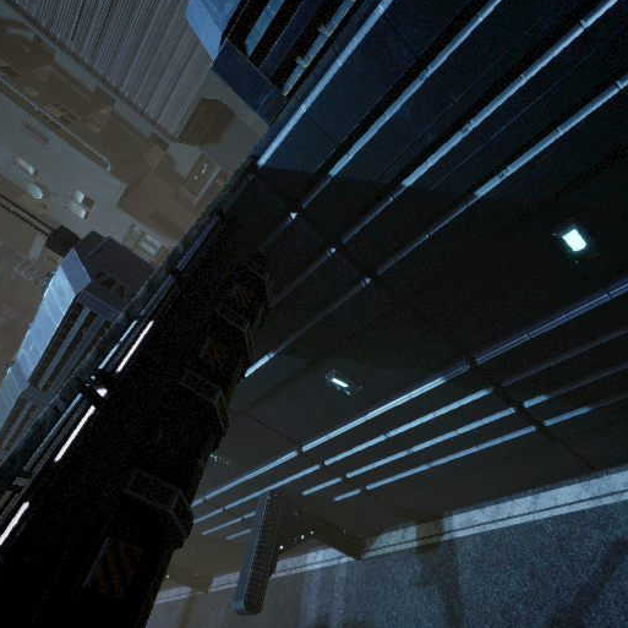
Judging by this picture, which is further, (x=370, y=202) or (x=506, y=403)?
(x=506, y=403)

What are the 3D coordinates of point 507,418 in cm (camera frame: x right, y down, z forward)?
(474, 256, 946)

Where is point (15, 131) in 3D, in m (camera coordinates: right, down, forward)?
(-14.96, -9.10, 20.13)

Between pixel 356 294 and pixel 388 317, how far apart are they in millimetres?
1015

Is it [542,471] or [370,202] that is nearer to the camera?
[370,202]

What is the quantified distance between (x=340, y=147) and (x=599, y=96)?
3462 mm

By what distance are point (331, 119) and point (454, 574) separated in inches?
522

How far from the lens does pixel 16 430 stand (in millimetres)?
15229

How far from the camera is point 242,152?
18.4m

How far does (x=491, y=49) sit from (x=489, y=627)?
43.6ft

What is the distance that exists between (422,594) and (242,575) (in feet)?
19.1

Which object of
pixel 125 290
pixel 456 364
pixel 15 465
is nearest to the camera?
pixel 15 465

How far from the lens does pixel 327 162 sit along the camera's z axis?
20.6ft

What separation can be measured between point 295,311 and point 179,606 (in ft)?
80.7

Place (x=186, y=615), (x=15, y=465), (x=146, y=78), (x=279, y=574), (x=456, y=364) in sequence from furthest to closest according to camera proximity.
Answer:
(x=186, y=615) → (x=279, y=574) → (x=146, y=78) → (x=456, y=364) → (x=15, y=465)

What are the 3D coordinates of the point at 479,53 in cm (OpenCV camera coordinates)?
(210, -330, 510)

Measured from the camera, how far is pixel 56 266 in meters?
25.5

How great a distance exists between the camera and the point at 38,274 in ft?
77.6

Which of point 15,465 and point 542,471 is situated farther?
point 542,471

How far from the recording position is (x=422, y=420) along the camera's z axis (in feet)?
32.9

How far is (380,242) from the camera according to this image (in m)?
6.98

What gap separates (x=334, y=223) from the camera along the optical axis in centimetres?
687

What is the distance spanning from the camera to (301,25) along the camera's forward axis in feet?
18.3
